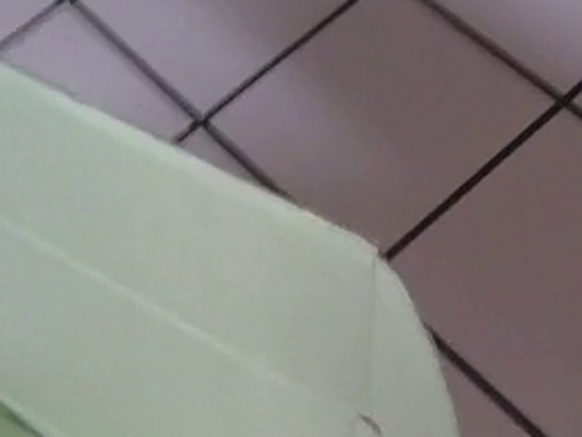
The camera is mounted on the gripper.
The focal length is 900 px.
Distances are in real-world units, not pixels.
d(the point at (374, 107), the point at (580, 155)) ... 82 mm
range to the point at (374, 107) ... 353 mm
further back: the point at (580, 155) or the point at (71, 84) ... the point at (71, 84)
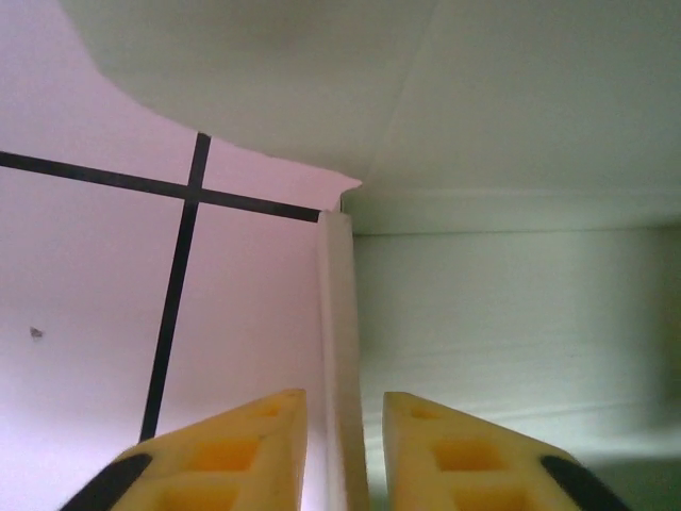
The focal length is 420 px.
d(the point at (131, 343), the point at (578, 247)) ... 139 mm
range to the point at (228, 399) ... 116 mm
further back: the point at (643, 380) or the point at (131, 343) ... the point at (643, 380)
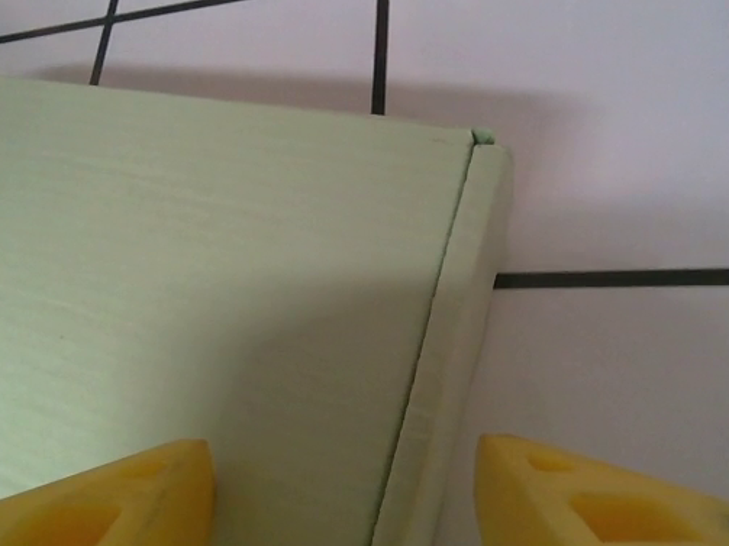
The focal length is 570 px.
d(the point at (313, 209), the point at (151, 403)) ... 47 mm
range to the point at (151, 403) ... 104 mm
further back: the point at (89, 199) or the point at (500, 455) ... the point at (89, 199)
